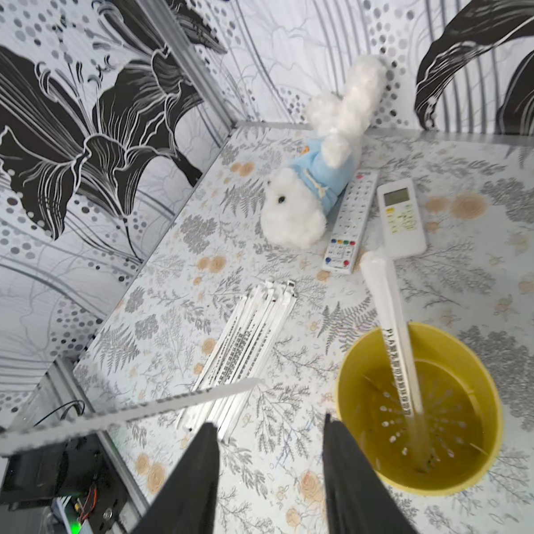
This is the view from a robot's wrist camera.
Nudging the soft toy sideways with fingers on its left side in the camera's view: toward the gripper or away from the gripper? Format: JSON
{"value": "away from the gripper"}
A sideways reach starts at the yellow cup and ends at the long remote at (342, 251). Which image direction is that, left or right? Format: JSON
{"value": "left"}
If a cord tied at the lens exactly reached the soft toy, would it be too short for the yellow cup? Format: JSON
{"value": "no"}
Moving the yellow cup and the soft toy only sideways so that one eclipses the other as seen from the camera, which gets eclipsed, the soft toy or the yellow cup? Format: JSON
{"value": "the soft toy"}
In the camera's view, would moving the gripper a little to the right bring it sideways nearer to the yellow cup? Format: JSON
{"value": "yes"}
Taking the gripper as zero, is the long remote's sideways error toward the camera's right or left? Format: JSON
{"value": "right"}
